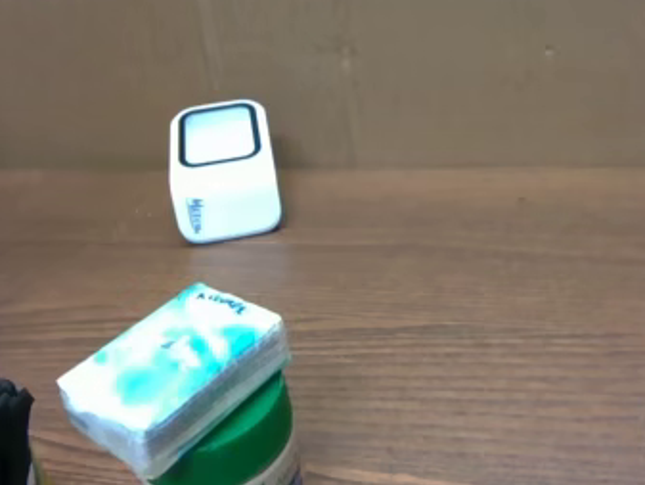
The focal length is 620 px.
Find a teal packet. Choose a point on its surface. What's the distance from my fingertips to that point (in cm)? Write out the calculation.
Where the fingertips would meet: pixel (354, 415), depth ≈ 9.5 cm
Teal packet: pixel (152, 392), depth ≈ 21.6 cm
Ahead = object depth - fingertip depth = 21.6 - 9.5 = 12.1 cm
Right of the fingertips ≈ -7.1 cm
Down from the fingertips ≈ 3.7 cm
Distance = √(ahead² + right² + down²) = √(12.1² + (-7.1)² + 3.7²) = 14.5 cm
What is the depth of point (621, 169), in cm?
58.5
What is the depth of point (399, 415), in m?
0.34
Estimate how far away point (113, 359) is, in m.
0.23
